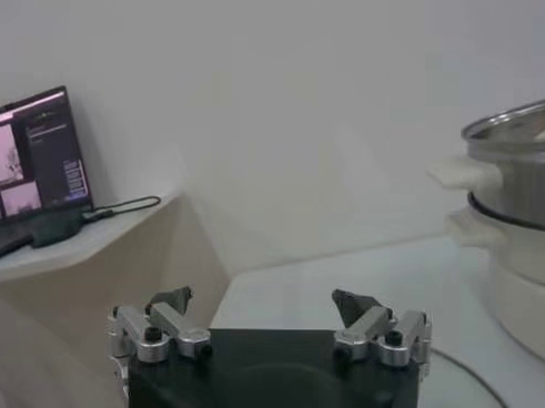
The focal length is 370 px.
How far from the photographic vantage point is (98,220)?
580mm

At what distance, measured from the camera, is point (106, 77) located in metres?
0.70

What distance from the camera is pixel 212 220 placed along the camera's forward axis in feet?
2.46

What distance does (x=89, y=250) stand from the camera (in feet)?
1.43

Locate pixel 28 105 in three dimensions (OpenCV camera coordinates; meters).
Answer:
(-0.499, -0.200, 0.710)

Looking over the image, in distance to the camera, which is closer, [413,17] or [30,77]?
[413,17]

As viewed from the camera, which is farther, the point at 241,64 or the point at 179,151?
the point at 179,151

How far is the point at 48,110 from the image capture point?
0.70 meters

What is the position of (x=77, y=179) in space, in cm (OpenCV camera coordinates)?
(-39.7, -5.0, 71.5)

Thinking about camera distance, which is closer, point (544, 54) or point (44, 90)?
point (544, 54)

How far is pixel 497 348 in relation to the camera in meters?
0.40

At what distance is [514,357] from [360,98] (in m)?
0.45

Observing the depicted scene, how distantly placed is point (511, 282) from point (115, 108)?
0.70 metres

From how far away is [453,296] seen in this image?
50.2cm

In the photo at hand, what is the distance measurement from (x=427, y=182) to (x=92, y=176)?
0.67m

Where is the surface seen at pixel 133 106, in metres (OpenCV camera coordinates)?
(-0.277, -0.193, 0.711)

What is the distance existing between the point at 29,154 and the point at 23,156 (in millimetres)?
14

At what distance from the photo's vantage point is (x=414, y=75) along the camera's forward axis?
2.106 feet

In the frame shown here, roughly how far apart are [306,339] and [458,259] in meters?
0.51

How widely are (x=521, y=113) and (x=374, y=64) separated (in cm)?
26.6

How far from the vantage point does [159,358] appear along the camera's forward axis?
146mm
